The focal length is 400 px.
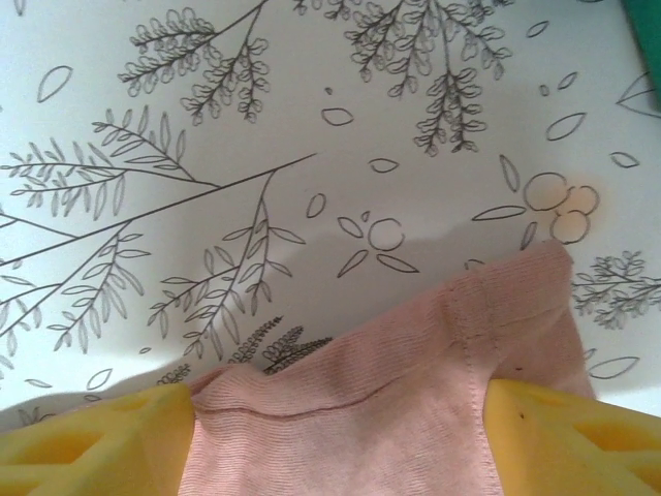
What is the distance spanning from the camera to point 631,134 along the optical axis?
86 mm

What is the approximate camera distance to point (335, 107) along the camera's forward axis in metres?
0.091

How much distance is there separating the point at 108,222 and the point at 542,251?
10.4 cm

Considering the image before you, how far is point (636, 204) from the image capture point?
88 mm

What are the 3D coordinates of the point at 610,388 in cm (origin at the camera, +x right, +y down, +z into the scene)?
(6.6, 3.4, 9.6)

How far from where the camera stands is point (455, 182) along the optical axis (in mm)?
91

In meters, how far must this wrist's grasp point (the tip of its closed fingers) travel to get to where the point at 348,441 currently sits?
0.011

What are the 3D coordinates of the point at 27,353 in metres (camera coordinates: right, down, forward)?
(-0.084, 0.029, 0.109)

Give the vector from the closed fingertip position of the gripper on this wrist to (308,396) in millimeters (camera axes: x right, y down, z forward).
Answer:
(-7, -1, 1)

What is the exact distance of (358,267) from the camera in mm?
96

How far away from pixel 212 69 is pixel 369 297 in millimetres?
64

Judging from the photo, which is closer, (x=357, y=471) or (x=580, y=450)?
(x=580, y=450)

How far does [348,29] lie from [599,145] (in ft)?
0.199

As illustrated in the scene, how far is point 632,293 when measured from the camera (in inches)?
3.60

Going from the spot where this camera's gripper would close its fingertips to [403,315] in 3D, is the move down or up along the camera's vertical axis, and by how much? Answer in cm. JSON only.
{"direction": "up", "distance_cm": 2.0}

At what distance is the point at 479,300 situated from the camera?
8.8 cm

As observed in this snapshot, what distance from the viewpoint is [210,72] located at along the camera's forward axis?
0.092 metres

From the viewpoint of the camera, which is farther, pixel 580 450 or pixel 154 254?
pixel 154 254

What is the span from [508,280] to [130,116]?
0.095 meters

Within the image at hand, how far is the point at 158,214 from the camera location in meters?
0.099

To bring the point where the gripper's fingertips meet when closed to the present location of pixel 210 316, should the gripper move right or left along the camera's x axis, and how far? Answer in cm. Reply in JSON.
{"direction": "left", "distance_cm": 3.2}

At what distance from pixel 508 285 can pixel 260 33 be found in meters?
0.079

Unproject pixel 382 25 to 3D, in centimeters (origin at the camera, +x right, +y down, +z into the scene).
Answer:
(1.1, -4.8, 8.7)

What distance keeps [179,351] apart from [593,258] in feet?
0.339
